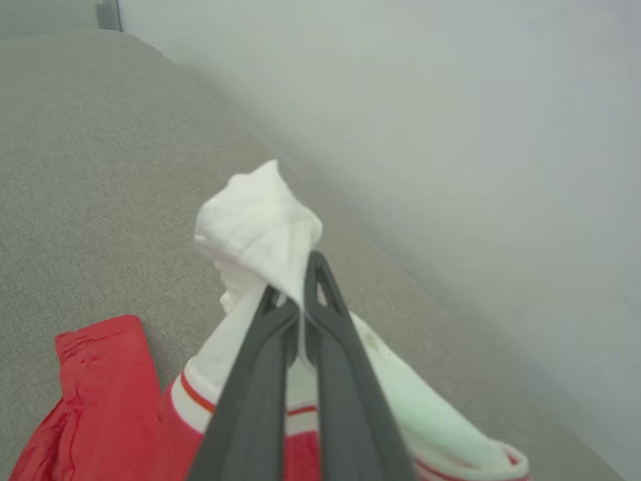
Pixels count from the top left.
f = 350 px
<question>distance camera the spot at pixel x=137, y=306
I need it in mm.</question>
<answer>300</answer>
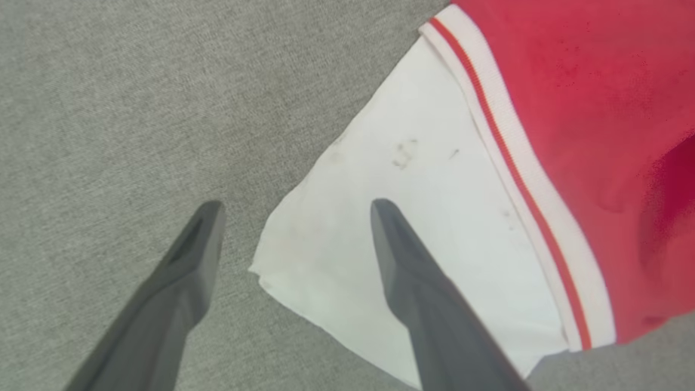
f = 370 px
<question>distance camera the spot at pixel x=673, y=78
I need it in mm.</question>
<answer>154</answer>
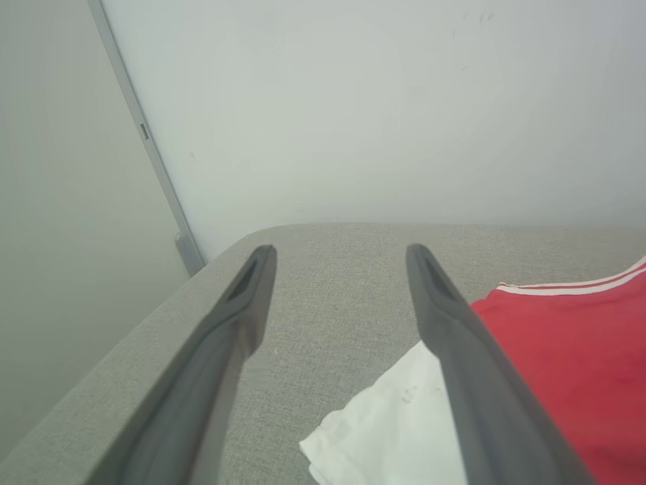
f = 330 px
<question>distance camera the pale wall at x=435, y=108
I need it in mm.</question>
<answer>533</answer>
